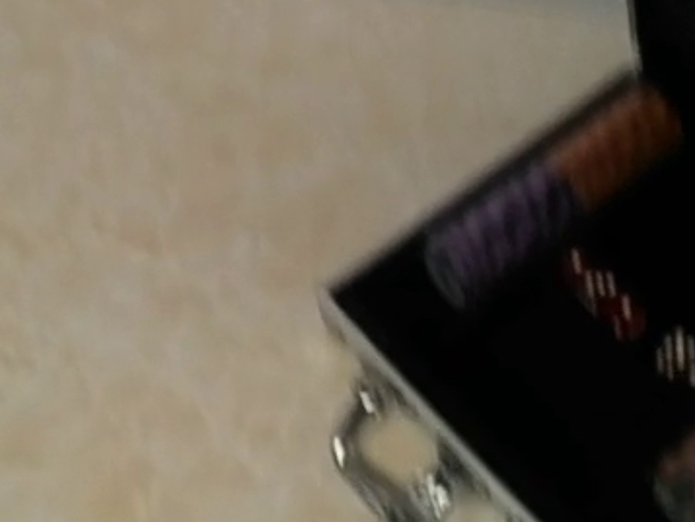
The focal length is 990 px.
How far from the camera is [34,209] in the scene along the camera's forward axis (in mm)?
541

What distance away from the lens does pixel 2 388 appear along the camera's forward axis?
0.478 metres

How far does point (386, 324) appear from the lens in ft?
1.436

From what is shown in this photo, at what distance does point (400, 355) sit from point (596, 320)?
88 millimetres

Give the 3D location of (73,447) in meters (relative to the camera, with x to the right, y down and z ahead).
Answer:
(-0.129, 0.089, 0.456)

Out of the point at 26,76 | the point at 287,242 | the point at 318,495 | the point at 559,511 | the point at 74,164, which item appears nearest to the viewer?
the point at 559,511

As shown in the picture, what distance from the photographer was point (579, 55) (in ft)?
1.797

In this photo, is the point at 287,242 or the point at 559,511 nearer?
the point at 559,511

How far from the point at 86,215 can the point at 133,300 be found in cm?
6.8

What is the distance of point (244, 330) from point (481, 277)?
0.119m

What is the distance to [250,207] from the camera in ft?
1.709

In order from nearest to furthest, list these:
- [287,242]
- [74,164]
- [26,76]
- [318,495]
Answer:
[318,495], [287,242], [74,164], [26,76]

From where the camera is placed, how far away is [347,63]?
1.871 feet

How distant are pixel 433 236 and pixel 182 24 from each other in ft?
0.832

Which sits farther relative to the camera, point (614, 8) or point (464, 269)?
point (614, 8)

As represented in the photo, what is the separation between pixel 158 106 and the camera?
0.572 m

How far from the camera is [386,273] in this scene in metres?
0.453

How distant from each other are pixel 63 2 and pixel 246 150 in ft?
0.667

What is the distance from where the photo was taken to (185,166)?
1.780ft

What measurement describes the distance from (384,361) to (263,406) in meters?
0.067

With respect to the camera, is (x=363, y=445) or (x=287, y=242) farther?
(x=287, y=242)

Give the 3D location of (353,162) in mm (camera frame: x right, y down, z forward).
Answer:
(3, -52, 528)

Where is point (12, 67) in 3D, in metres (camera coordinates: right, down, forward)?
(-0.217, -0.125, 0.612)
